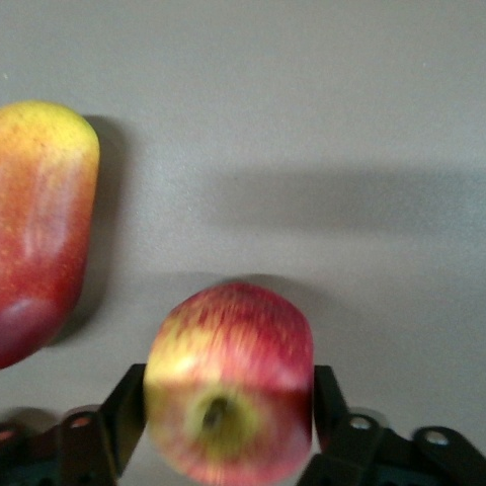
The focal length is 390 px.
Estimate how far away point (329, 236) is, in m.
0.190
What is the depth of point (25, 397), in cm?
20.9
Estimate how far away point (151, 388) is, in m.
0.133
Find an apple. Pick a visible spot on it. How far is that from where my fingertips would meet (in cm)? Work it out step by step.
Where the fingertips would meet: pixel (230, 395), depth ≈ 16.4 cm
Apple: pixel (228, 374), depth ≈ 12.3 cm
Forward = object depth - fingertip depth = 12.3 - 16.4 = -4.1 cm
Right of the fingertips ≈ 0.2 cm
Down from the fingertips ≈ -2.2 cm
Distance = √(forward² + right² + down²) = √((-4.1)² + 0.2² + (-2.2)²) = 4.7 cm
